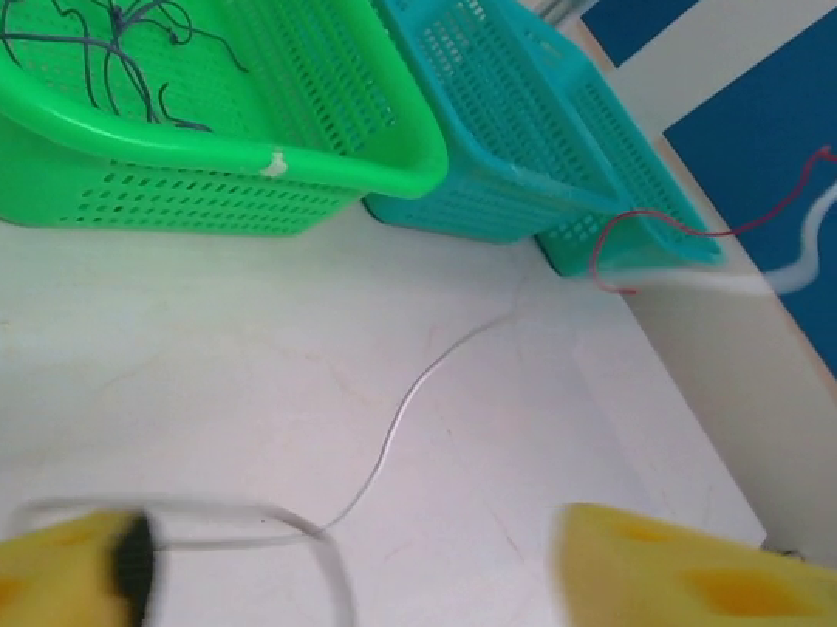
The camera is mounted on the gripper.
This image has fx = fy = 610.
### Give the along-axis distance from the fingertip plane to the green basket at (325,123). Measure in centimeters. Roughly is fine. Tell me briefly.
The green basket at (325,123): 33 cm.

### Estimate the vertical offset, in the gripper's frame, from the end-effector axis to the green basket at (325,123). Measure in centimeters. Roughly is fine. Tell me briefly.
Around 1 cm up, I think.

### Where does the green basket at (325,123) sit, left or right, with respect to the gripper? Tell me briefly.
left

